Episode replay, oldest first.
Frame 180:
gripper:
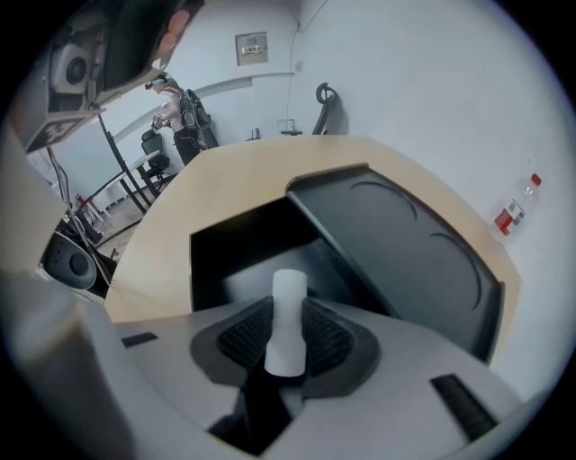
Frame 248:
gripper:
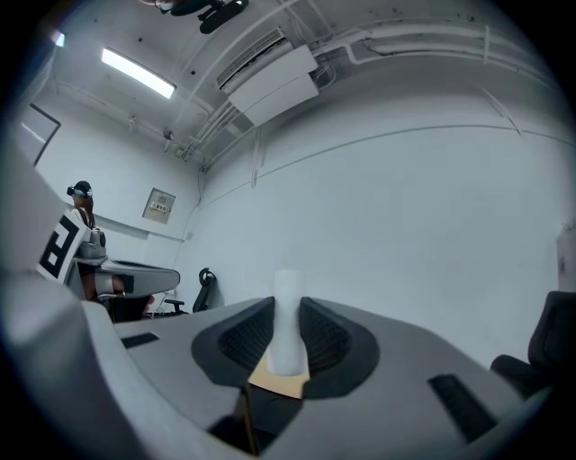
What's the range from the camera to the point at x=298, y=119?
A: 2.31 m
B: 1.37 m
B

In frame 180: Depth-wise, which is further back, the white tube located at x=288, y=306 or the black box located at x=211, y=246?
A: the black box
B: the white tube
A

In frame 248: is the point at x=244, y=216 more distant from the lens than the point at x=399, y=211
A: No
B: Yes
B

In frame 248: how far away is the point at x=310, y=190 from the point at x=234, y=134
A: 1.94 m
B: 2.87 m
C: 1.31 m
A

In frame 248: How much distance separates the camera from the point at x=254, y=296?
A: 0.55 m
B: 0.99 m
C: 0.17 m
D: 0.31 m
B

